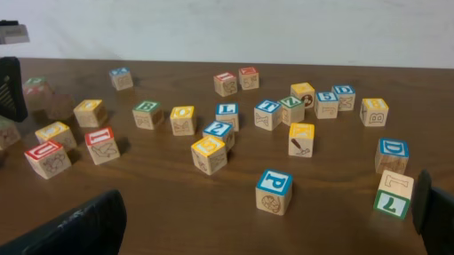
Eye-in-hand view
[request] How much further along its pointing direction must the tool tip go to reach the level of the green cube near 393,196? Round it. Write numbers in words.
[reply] fifteen centimetres
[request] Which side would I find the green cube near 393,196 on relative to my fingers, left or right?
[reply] right
